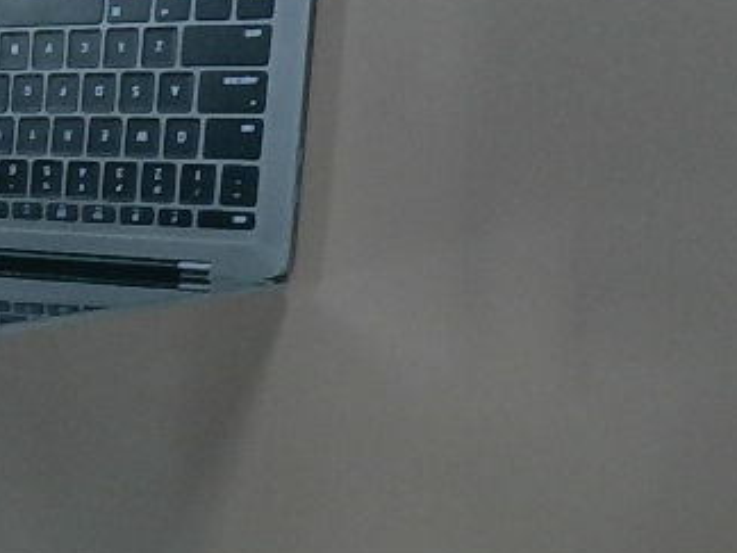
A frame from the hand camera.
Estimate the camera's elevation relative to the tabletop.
359 mm
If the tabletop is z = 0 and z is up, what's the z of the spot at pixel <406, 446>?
0 mm
